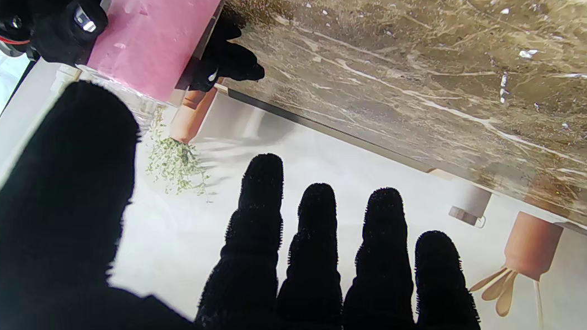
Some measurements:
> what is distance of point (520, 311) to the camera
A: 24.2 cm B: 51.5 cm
B
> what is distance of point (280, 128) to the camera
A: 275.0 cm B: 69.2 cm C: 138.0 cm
B
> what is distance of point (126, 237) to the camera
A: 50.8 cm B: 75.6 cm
B
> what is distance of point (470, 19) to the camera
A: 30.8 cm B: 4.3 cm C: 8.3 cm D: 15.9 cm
D
